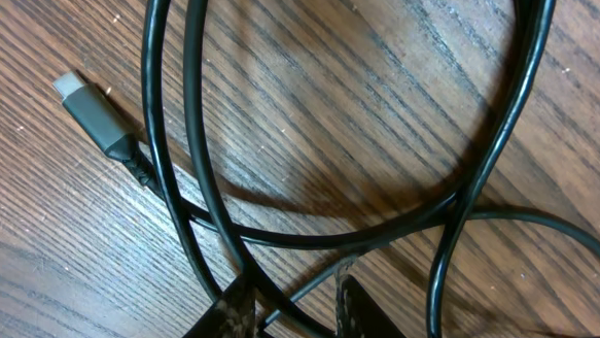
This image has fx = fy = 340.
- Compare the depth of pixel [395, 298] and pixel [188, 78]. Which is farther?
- pixel [395, 298]
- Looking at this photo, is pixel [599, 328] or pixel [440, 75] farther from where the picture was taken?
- pixel [599, 328]
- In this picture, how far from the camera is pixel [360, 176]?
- 11.2 cm
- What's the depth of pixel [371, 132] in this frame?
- 10.6 cm
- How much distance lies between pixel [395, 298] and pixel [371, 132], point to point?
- 6.6 cm
